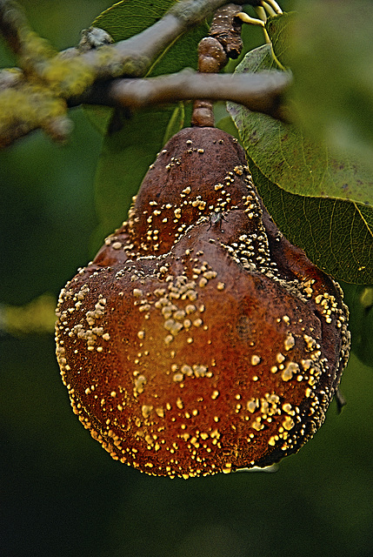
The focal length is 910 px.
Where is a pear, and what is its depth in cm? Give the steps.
Position in the image: (202, 323)
Opposite edges: (196, 127), (204, 474)
Size in pixels = √((204 − 196)² + (474 − 127)²) = 347 px
True size ≈ 8.3 cm
Distance = focal length × true size / size in pixels = 910 × 8.3 / 347 = 21.8 cm
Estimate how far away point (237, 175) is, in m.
0.24
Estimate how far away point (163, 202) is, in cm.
24.2
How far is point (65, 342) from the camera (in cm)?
22.6
